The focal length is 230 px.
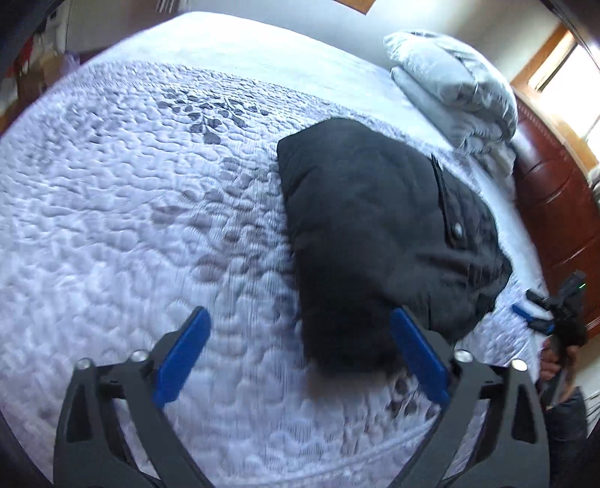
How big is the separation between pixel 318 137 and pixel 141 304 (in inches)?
8.67

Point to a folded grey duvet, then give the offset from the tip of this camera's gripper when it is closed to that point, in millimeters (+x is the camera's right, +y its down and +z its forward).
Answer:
(450, 86), offset (613, -695, 496)

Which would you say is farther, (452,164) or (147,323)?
(452,164)

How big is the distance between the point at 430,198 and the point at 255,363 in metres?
0.229

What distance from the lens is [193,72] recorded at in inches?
13.71

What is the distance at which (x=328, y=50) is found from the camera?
2.808 feet

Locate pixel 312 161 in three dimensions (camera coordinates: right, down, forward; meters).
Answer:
(0.009, -0.077, 0.199)

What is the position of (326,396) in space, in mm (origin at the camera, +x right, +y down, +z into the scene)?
(20, 126, 163)

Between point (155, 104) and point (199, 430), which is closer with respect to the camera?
point (199, 430)

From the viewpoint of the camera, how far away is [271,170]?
0.883 ft

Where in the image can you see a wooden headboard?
(554, 210)

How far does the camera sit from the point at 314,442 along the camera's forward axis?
140 millimetres

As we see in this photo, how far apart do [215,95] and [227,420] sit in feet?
1.462

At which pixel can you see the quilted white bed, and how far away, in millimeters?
[149, 225], 171 millimeters

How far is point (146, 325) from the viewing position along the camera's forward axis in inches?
5.25

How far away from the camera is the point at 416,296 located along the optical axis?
144 millimetres

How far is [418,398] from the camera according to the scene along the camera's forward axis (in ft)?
0.635

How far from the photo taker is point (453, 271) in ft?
0.640

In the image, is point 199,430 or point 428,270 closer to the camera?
point 199,430

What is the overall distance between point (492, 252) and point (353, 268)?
0.839ft
